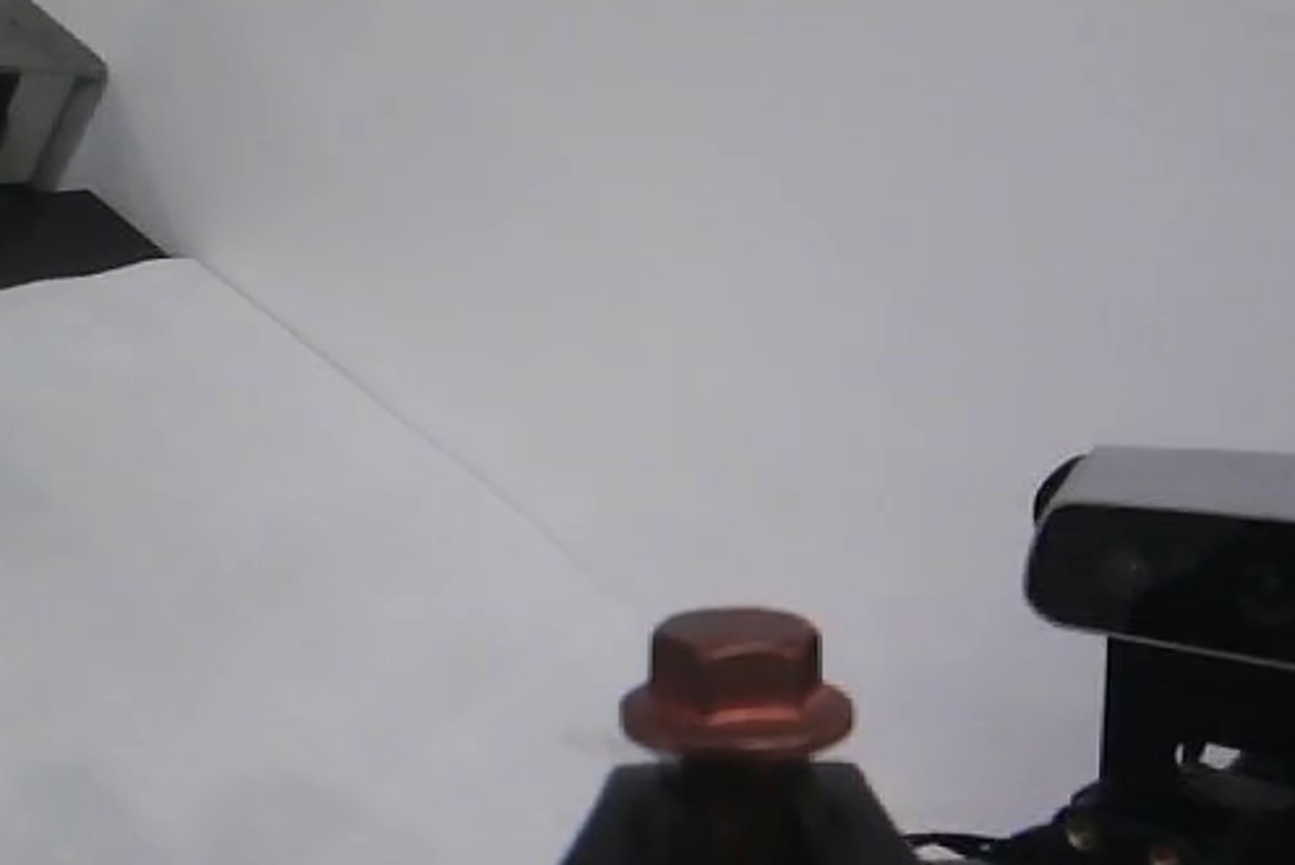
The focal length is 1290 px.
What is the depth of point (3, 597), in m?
0.477
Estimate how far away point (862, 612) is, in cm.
67.6
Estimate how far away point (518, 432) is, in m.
0.702
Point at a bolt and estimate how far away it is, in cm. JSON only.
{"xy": [732, 691], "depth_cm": 10.8}
